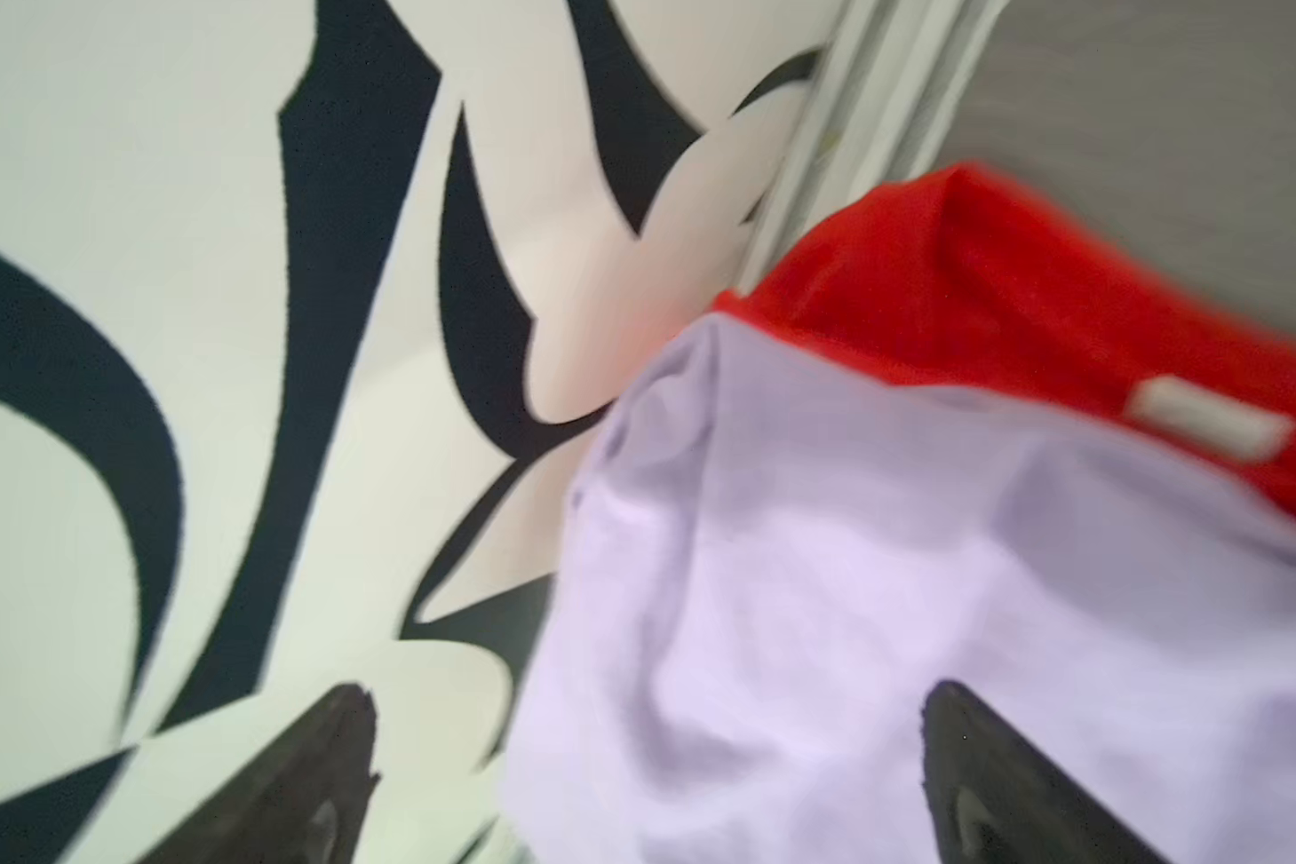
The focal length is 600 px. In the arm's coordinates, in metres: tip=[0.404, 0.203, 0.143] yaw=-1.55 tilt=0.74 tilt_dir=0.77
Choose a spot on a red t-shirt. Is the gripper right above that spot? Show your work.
Red t-shirt: at (1060, 315)
Going straight down, the gripper lands at: (826, 561)
Offset right in the picture ≈ 0.067 m
Offset up in the picture ≈ 0.072 m
Picture right, in the arm's axes = (cos(yaw), sin(yaw)) = (cos(-1.55), sin(-1.55)) = (0.021, -1.000)
Picture up, in the arm's axes = (-sin(yaw), cos(yaw)) = (1.000, 0.021)
Move = offset right × picture right + offset up × picture up = 0.067 × (0.021, -1.000) + 0.072 × (1.000, 0.021) = (0.073, -0.065) m
Target = tip + move = (0.404, 0.203) + (0.073, -0.065) = (0.477, 0.138) m
Length of the move = √(0.073² + (-0.065)²) = 0.098 m
Lined up (within 0.02 m)? 0.098 ≥ 0.02, so no
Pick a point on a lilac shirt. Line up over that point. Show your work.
Lilac shirt: at (966, 610)
Going straight down, the gripper lands at: (826, 561)
Offset right in the picture ≈ 0.044 m
Offset up in the picture ≈ 0.007 m (as if seen from straight overhead; perspective puts the point's pixel below the landing spot)
Picture right, in the arm's axes = (cos(yaw), sin(yaw)) = (cos(-1.55), sin(-1.55)) = (0.021, -1.000)
Picture up, in the arm's axes = (-sin(yaw), cos(yaw)) = (1.000, 0.021)
Move = offset right × picture right + offset up × picture up = 0.044 × (0.021, -1.000) + 0.007 × (1.000, 0.021) = (0.008, -0.044) m
Target = tip + move = (0.404, 0.203) + (0.008, -0.044) = (0.412, 0.159) m
Length of the move = √(0.008² + (-0.044)²) = 0.045 m
Lined up to begin with (within 0.02 m)? 0.045 ≥ 0.02, so no
